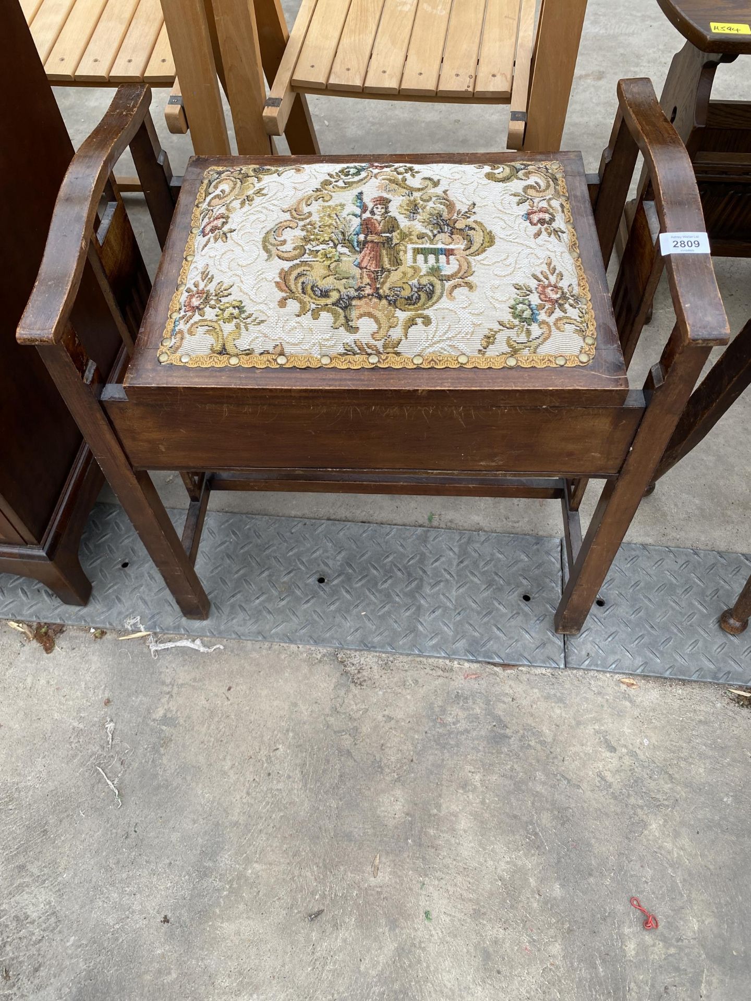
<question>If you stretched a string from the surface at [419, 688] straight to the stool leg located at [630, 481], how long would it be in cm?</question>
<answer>41 cm.</answer>
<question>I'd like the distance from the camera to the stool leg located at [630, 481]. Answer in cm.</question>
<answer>110 cm.</answer>
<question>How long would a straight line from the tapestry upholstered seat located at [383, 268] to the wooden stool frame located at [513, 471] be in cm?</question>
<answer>25 cm.</answer>
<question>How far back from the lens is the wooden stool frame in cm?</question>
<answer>111 cm.</answer>
